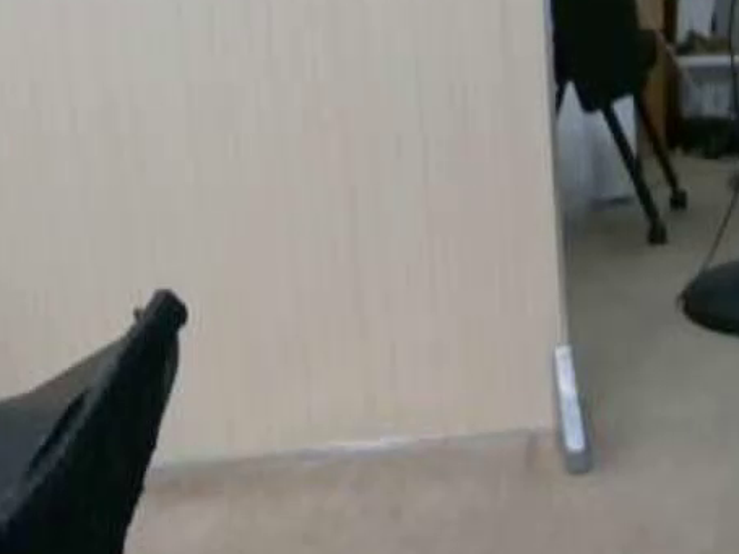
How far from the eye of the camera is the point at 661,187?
104.12 inches

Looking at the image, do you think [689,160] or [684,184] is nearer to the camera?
[684,184]

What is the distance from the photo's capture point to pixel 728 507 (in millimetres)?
937

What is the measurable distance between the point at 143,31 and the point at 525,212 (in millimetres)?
597

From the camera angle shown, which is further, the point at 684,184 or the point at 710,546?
the point at 684,184

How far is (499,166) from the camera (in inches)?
46.00

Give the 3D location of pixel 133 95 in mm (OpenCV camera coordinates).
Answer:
(-346, -201, 1247)

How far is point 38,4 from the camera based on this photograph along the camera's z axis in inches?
49.31

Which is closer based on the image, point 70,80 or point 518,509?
point 518,509

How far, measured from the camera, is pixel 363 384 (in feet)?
4.09

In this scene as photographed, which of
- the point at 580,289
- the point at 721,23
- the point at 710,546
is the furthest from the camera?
the point at 721,23

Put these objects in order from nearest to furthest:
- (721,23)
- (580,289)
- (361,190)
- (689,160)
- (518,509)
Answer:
(518,509), (361,190), (580,289), (689,160), (721,23)

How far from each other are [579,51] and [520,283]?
921mm

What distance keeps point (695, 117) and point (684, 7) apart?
0.73m

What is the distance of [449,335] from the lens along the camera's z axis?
1215 mm

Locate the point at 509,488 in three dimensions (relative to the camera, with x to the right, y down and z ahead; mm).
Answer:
(196, 221, 1079)

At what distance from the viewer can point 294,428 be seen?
4.186ft

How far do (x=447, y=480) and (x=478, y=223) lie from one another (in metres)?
0.29

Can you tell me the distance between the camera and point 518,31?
1140 mm

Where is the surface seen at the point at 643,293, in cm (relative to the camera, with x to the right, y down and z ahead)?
(62.0, 2.7, 172.9)

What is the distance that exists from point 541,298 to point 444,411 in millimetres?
203

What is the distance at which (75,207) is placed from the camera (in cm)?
128.7

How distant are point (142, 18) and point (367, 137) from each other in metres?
0.35
